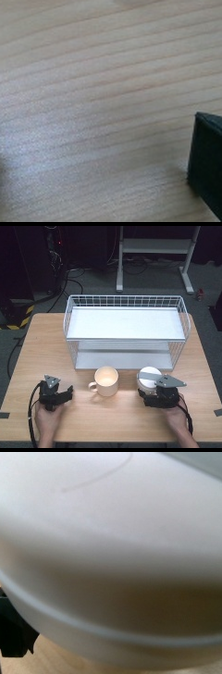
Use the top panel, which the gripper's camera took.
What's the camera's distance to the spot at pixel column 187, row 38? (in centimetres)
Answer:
14.4 centimetres
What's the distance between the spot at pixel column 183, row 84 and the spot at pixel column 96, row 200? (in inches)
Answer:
2.4 inches
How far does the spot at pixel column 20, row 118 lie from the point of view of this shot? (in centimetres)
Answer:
11.2 centimetres
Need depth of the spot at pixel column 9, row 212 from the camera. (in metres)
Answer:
0.095 metres
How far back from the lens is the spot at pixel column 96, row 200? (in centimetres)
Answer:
10.2 centimetres
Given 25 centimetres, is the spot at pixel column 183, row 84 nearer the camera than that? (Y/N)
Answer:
Y
